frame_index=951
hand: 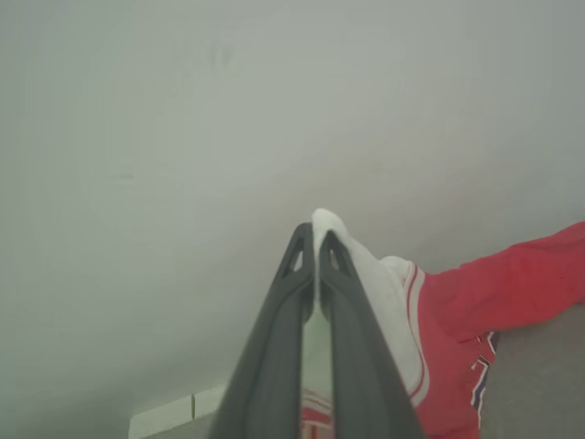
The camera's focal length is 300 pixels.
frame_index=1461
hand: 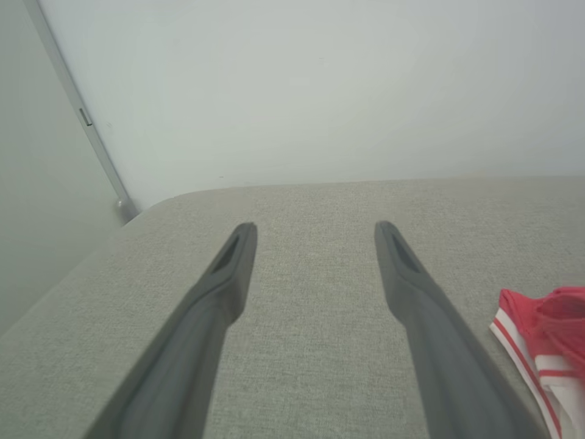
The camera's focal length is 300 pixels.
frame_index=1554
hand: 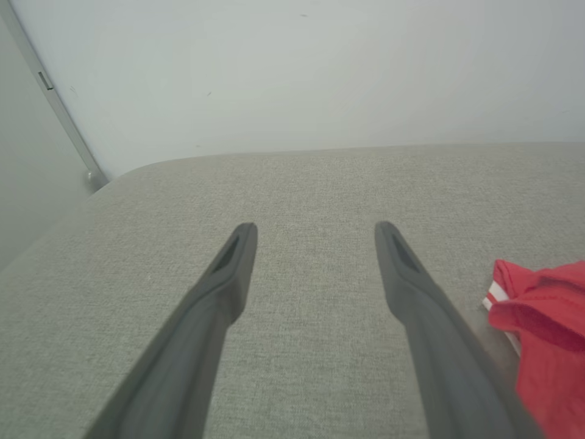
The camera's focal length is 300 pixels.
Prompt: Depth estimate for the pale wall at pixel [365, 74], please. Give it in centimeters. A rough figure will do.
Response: 54 centimeters.

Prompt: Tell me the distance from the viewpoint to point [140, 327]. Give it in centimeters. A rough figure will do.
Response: 22 centimeters.

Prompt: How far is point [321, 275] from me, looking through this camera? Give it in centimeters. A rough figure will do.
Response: 23 centimeters.

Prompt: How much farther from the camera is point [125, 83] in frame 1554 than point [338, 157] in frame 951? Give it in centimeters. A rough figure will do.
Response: 32 centimeters.

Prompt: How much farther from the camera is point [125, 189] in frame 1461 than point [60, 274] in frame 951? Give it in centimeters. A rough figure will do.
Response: 51 centimeters.

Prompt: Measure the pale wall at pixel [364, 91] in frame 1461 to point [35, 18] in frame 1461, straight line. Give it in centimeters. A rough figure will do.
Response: 69 centimeters.

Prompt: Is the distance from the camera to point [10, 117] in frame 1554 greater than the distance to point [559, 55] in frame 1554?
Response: Yes.

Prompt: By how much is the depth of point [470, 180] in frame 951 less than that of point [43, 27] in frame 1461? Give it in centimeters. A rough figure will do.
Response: 25 centimeters.

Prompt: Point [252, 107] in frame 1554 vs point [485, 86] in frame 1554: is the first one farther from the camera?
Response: Yes.

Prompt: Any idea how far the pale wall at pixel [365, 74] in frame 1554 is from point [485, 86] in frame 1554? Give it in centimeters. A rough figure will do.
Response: 23 centimeters.

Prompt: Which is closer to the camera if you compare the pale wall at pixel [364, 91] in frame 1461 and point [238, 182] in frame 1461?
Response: The pale wall at pixel [364, 91] in frame 1461.

